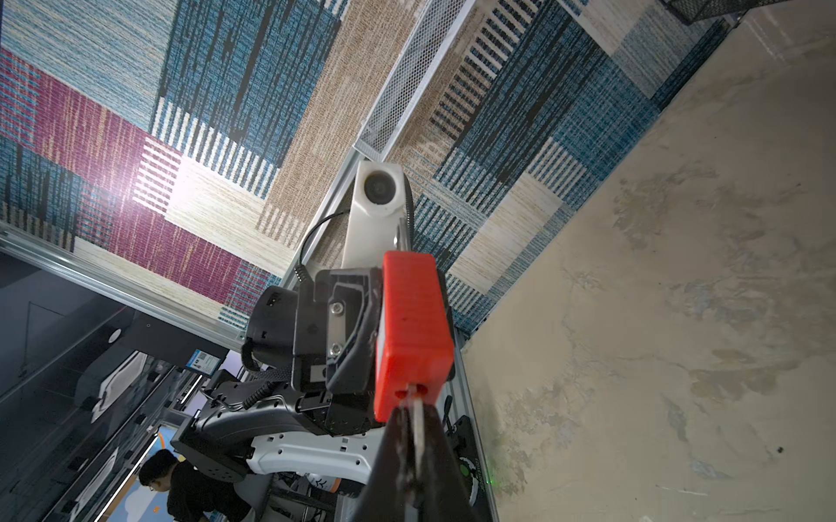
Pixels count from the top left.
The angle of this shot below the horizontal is 16 deg.
